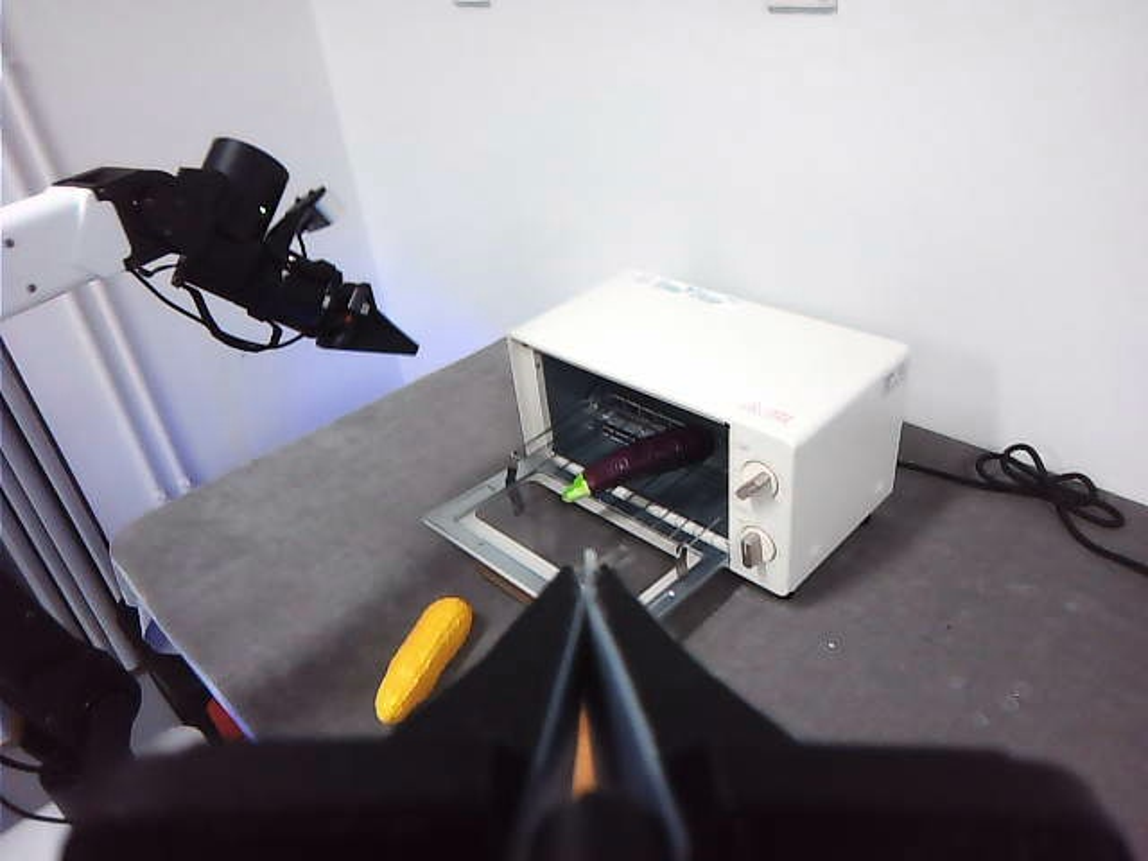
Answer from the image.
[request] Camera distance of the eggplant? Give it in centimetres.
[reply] Maybe 82 cm.
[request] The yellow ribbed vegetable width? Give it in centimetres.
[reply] 4 cm or so.
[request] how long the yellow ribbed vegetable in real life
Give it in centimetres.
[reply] It measures roughly 13 cm.
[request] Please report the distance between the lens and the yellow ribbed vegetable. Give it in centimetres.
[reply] The yellow ribbed vegetable sits about 73 cm away.
